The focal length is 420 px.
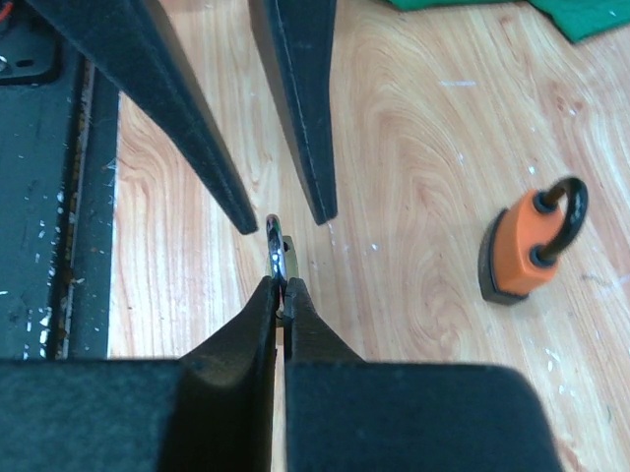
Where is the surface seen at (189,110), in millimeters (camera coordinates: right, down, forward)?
(-27, -27, 92)

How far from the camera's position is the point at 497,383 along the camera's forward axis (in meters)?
0.033

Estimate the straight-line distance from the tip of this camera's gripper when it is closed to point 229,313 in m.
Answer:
0.073

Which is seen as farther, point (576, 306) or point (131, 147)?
point (131, 147)

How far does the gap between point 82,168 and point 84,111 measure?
43 millimetres

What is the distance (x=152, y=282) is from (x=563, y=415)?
0.677 ft

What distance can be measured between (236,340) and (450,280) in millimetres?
155

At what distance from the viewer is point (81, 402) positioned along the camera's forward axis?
3.1 cm

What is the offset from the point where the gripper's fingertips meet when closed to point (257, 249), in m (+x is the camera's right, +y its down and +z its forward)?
(-0.020, -0.012, 0.075)

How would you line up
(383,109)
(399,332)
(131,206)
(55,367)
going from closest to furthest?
(55,367) < (399,332) < (131,206) < (383,109)

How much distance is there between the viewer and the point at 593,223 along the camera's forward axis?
0.753ft

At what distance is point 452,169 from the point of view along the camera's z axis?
0.242 m

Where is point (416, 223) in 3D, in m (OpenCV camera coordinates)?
(0.055, -0.007, 0.229)

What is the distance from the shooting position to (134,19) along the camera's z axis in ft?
0.253

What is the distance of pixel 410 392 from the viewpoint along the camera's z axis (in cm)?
3.2

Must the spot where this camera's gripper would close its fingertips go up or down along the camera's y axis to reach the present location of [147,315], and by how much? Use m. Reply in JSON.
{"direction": "down", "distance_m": 0.021}

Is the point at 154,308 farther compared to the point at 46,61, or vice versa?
the point at 46,61

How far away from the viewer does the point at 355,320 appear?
8.27 inches

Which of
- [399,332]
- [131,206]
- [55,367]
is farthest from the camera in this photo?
[131,206]

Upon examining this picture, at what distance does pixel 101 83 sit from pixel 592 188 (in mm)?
307

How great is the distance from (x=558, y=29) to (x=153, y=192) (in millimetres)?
280

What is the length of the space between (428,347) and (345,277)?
52 millimetres

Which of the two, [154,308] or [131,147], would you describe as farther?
[131,147]

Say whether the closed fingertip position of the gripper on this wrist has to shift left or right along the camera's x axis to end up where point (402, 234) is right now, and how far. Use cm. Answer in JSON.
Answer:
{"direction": "right", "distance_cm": 5.7}

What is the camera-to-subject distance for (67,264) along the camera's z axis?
9.01 inches

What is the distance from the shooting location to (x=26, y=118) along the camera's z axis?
0.254m

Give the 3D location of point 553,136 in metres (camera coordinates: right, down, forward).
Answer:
(0.140, -0.059, 0.251)
